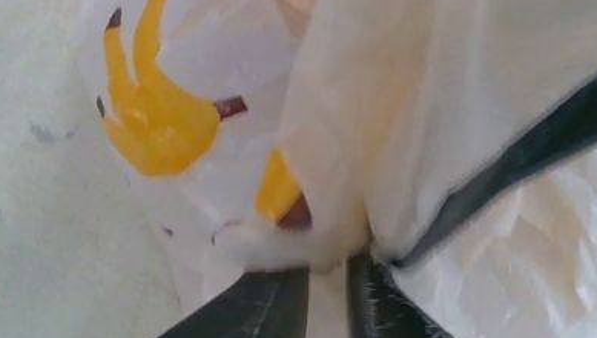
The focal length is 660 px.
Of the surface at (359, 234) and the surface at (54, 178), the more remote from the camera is the surface at (54, 178).
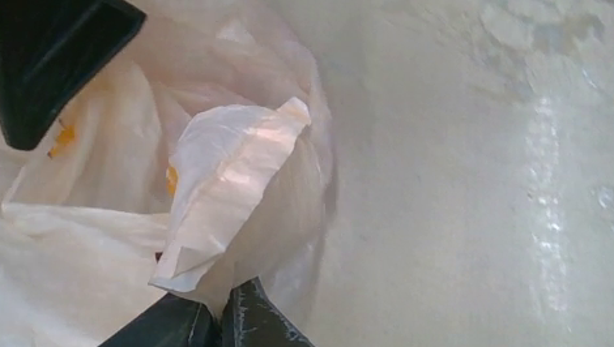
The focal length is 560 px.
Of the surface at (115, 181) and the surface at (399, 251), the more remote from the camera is the surface at (399, 251).
